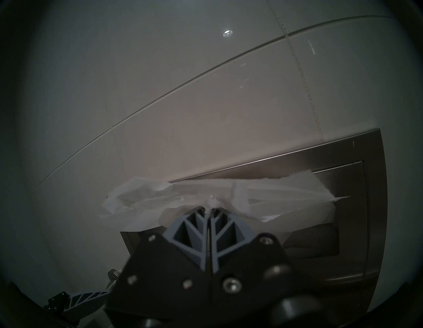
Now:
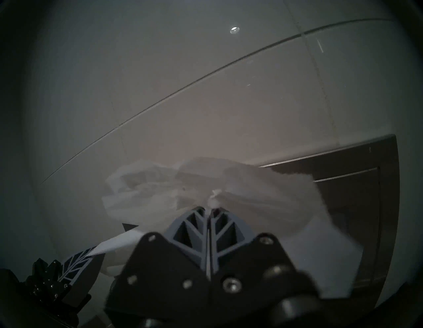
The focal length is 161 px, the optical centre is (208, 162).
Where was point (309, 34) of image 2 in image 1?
[293, 35]
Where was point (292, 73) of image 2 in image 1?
[277, 73]
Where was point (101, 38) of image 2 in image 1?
[95, 41]
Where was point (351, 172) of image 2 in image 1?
[336, 166]
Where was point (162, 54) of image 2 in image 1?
[154, 57]
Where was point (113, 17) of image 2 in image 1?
[107, 21]
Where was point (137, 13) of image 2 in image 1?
[130, 17]
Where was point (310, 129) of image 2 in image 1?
[295, 126]
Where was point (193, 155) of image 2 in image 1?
[185, 153]
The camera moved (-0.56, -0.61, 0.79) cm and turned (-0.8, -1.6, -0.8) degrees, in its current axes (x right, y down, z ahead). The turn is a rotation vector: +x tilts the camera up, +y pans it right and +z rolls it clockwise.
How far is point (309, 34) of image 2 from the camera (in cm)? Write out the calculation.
Match in image 1: (293, 35)
Lens distortion: too large to triangulate
Depth ≈ 13.3 cm
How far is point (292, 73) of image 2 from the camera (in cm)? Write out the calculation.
Match in image 1: (277, 73)
Lens distortion: too large to triangulate
Depth ≈ 15.0 cm
